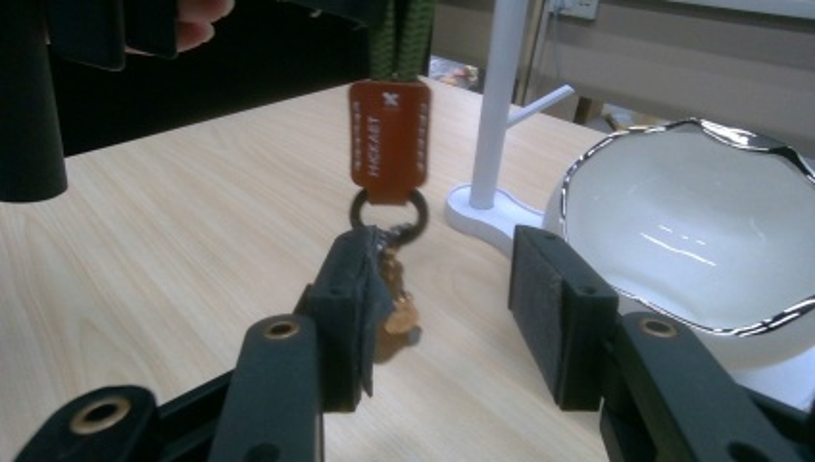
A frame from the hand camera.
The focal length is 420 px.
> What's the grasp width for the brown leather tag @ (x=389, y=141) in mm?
24 mm
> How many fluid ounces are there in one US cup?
Eight fluid ounces.
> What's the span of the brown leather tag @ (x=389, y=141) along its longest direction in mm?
37 mm
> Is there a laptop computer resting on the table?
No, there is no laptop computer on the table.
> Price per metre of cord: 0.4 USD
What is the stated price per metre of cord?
The stated price is 0.4 USD per metre of cord.
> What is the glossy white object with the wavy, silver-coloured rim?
A bowl.
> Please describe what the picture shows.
The picture shows a dark two-jawed gripper over a light wooden table, with a keychain bearing a brown tag hanging nearby, a white stand, and a glossy white bowl with a silver rim.
